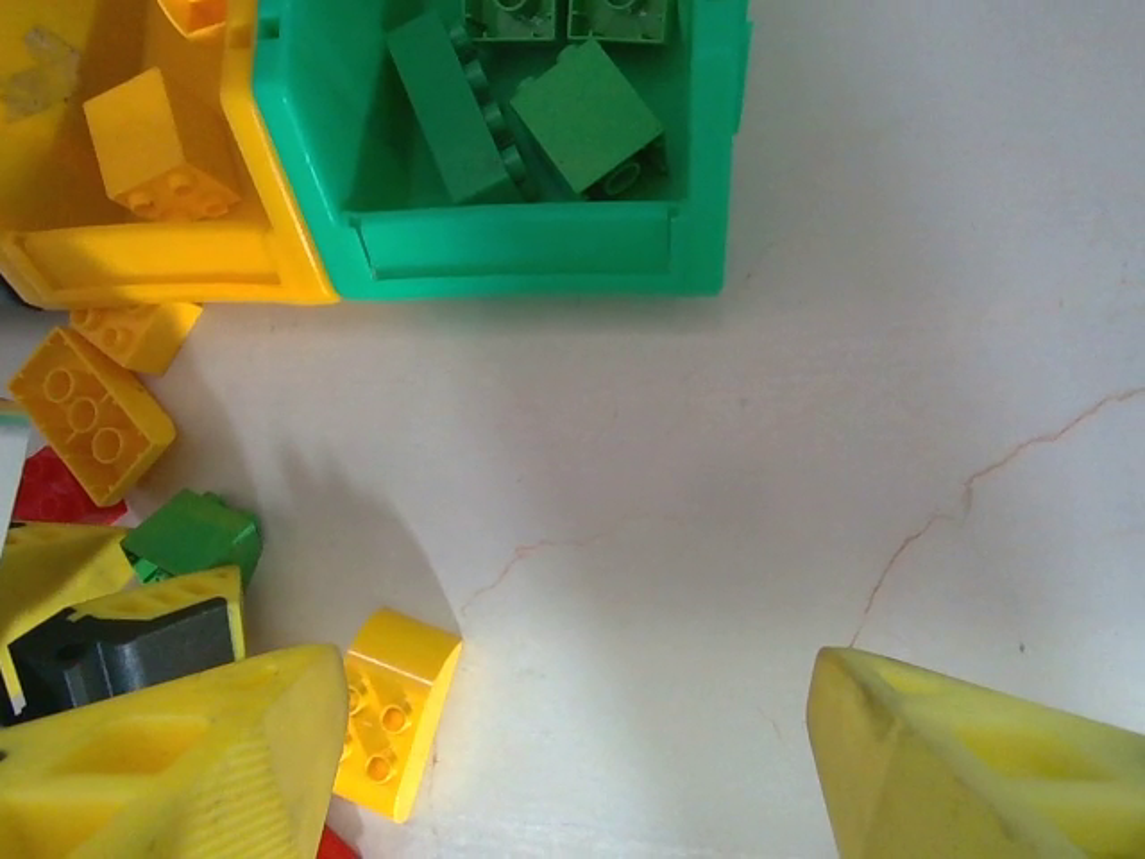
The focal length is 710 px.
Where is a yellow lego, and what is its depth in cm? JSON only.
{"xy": [398, 707], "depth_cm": 21.5}
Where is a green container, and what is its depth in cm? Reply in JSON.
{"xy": [519, 251], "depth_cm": 20.4}
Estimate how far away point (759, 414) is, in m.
0.222
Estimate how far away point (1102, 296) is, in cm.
20.4
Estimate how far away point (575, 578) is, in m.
0.229
